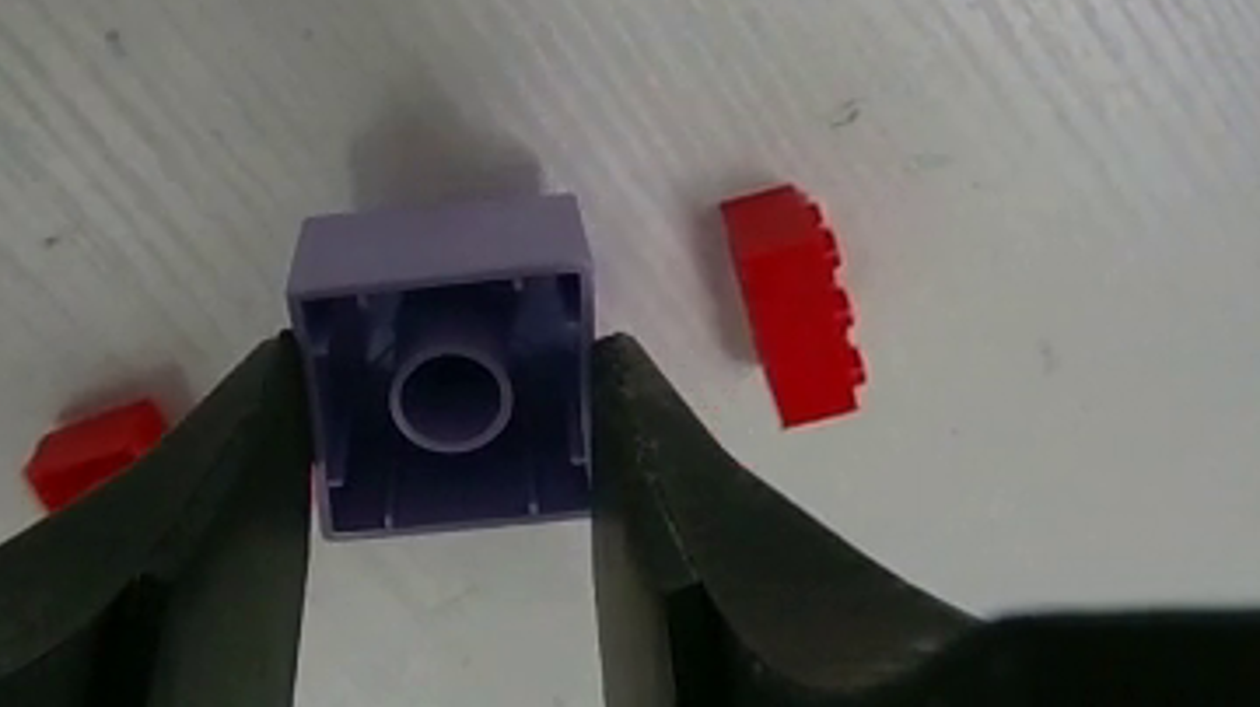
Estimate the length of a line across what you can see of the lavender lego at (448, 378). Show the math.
Real size ≈ 3.4 cm
Edge pixels: (432, 208), (463, 522)
Size in the image = √((463 − 432)² + (522 − 208)²) = 316 px
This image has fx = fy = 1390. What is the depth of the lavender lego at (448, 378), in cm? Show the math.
Depth = focal length × real size ÷ size in the image = 1390 × 3.4 ÷ 316 = 15.0 cm
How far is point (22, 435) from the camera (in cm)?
18.1
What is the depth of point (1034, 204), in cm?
16.9
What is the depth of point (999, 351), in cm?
17.7
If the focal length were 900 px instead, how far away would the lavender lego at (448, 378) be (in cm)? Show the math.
Depth = focal length × real size ÷ size in the image = 900 × 3.4 ÷ 316 = 9.7 cm
